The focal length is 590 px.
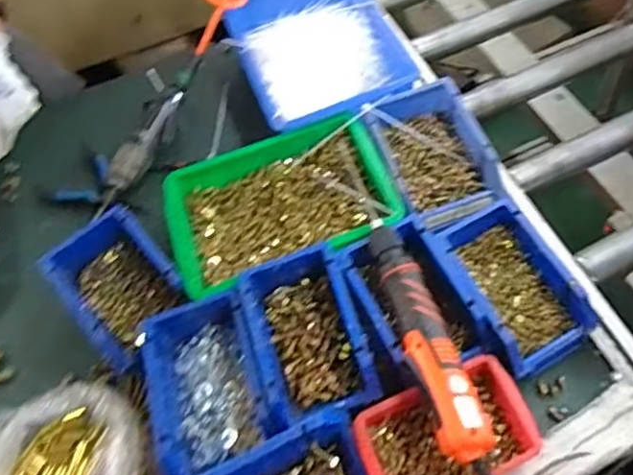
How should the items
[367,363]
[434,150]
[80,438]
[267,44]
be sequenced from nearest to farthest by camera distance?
[367,363] < [80,438] < [434,150] < [267,44]

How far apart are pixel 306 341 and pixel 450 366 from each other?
0.535 feet

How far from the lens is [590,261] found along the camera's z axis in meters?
0.699

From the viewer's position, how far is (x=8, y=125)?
2.668 ft

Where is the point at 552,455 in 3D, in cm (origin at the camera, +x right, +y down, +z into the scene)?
(22.8, 20.3, 57.3)

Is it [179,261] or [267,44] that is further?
[267,44]

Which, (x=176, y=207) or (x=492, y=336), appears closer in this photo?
(x=492, y=336)

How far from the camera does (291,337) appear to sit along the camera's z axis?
649mm

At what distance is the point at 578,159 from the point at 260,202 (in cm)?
43.2

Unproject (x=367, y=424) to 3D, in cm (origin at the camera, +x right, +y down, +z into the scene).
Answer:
(5.2, 16.8, 57.7)

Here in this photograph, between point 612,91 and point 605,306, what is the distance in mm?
887

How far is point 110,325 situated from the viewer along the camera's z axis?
69.3 centimetres

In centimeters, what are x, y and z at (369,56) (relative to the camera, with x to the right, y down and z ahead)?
(8.0, -26.6, 82.6)

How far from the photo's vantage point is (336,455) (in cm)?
60.0

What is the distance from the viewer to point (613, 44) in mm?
877

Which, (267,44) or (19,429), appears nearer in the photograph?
(19,429)

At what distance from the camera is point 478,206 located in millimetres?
661

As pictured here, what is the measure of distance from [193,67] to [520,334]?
1.905 feet

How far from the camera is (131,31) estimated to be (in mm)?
1779

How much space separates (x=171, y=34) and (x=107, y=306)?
1364 millimetres

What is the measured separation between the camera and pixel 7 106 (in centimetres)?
80.1

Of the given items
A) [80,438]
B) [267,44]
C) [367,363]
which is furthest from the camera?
[267,44]

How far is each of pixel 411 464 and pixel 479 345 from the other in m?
0.126
